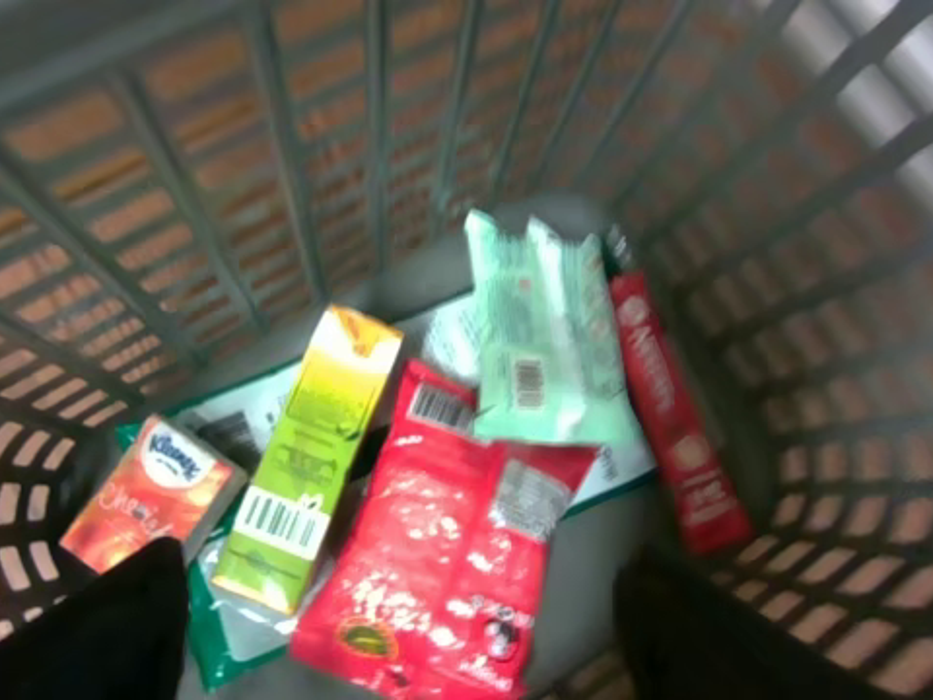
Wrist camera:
Which direction, left or right, would the barcode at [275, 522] travel in this view if relocated farther from the gripper on the same side?
left
Which half of the photo, left or right, would you crop off to keep the barcode?
right
